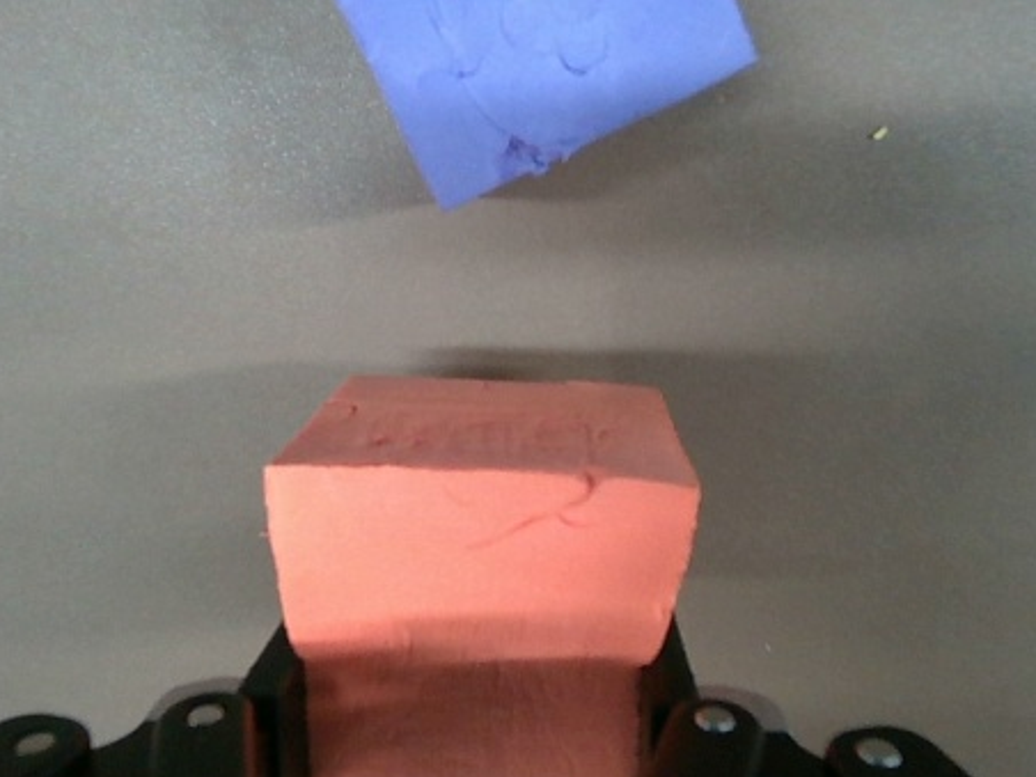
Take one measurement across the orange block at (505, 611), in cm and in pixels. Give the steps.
True size ≈ 5.7 cm
Edge pixels: (283, 605), (671, 616)
Apparent size = √((671 − 283)² + (616 − 605)²) = 388 px
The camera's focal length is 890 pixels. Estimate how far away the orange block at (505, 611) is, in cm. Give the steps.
Depth = focal length × true size ÷ apparent size = 890 × 5.7 ÷ 388 = 13.1 cm
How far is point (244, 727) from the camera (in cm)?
11.2
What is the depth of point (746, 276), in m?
0.216
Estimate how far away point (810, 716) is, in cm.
24.1
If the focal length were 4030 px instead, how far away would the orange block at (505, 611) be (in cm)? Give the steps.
Depth = focal length × true size ÷ apparent size = 4030 × 5.7 ÷ 388 = 59.2 cm
